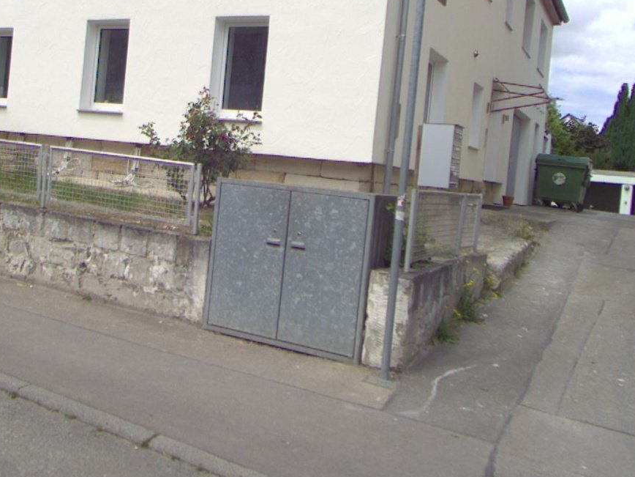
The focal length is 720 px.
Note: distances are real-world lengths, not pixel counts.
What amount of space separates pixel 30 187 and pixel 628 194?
3257 cm

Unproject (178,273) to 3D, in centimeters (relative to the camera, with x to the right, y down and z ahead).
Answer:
(-121, 30, 623)

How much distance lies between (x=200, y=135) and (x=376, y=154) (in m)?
1.99

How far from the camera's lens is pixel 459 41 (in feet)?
37.0

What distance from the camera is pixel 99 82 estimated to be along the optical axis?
394 inches

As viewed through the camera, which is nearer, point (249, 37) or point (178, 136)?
point (178, 136)

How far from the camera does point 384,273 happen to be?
5559 millimetres

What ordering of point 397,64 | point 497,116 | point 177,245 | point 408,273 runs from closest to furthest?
1. point 408,273
2. point 177,245
3. point 397,64
4. point 497,116

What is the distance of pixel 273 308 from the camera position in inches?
232

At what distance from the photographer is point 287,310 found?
230 inches

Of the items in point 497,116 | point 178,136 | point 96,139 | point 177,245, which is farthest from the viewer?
point 497,116

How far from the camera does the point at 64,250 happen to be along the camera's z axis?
6715 millimetres

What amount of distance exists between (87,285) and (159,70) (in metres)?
3.70

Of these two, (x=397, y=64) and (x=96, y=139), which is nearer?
(x=397, y=64)

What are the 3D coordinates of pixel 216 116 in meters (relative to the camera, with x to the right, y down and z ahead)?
(-1.17, -1.37, 8.26)

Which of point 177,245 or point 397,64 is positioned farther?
point 397,64

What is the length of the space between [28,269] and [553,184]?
16.6 meters

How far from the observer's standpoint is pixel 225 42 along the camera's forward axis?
9128mm

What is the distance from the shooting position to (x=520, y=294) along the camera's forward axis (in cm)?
831

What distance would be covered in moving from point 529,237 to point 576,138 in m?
43.3

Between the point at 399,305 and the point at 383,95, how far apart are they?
3.55m

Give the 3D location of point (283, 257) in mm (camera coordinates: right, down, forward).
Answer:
(-282, 146, 5860)

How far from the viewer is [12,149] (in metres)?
8.63
